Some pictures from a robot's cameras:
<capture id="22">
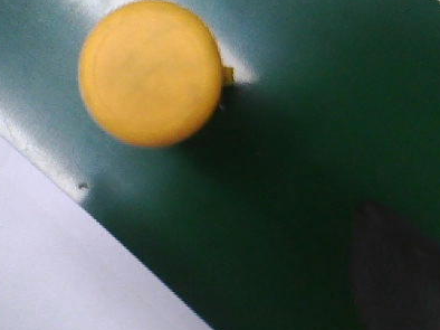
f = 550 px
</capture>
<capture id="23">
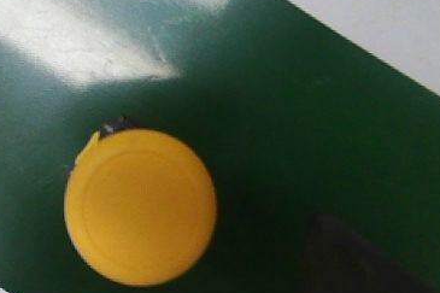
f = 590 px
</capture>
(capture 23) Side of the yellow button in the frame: left.
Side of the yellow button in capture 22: left.
